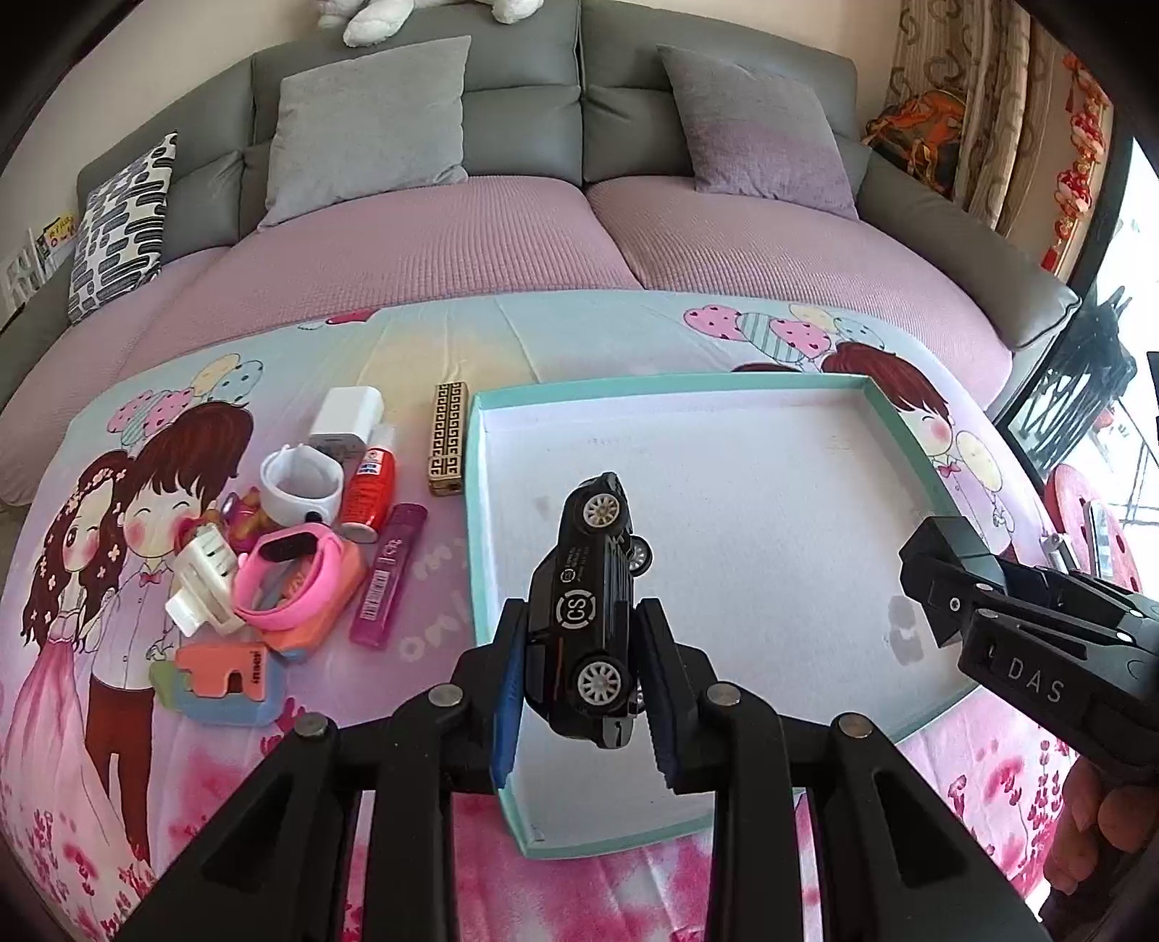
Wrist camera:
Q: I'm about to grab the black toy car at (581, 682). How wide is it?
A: Roughly 1.0 inches.
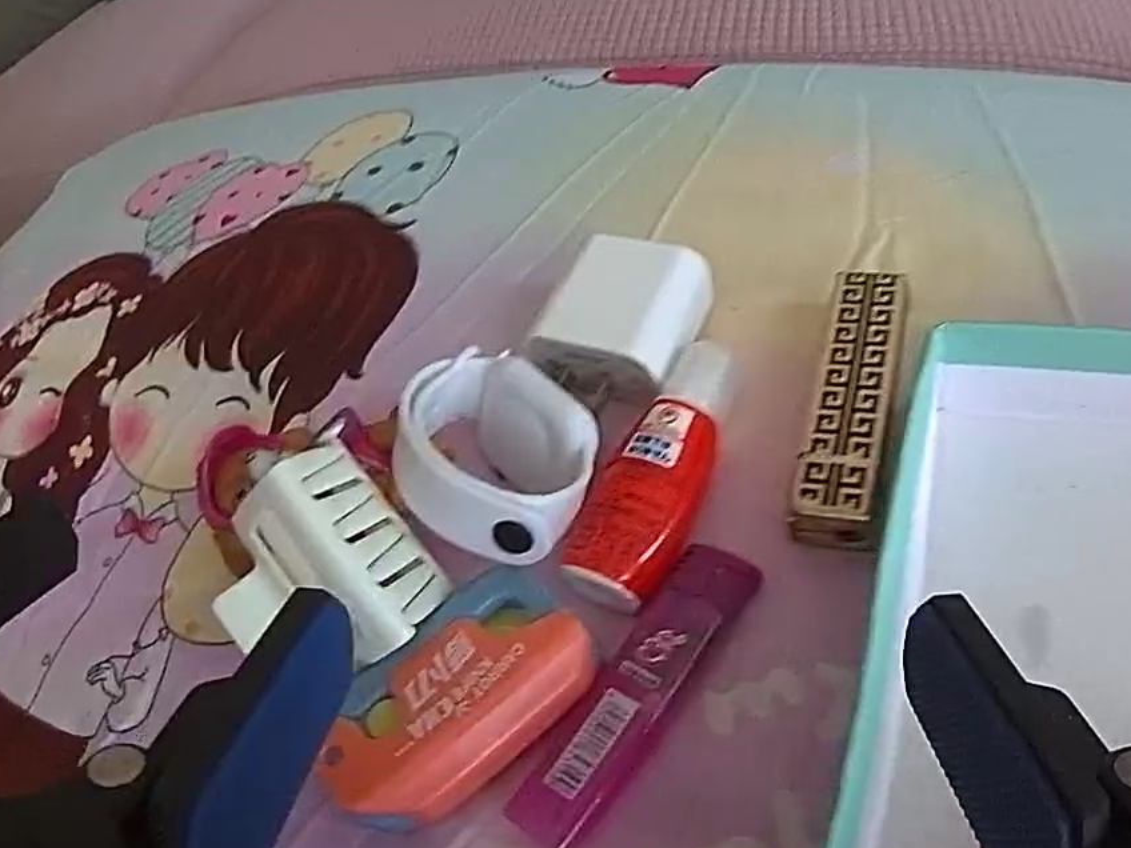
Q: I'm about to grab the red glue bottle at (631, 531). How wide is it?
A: Roughly 0.9 inches.
